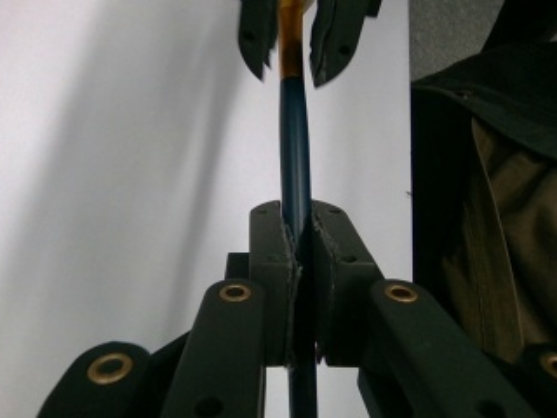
(1) Which of these two is further from the camera: the spot at pixel (30, 206), the spot at pixel (307, 84)?
Solution: the spot at pixel (307, 84)
(2) Where along the depth axis is the spot at pixel (101, 108), counting from the camera?
Solution: 20.6 cm
(3) Could you estimate how far the spot at pixel (282, 356) is from the camera?
Solution: 8.1 cm
(4) Tell me how far into the scene the spot at pixel (350, 162) sits, measured from the camera.
Solution: 21.3 cm
(5) Okay, the spot at pixel (366, 44) versus the spot at pixel (526, 199): which one's closer to the camera?
Solution: the spot at pixel (366, 44)
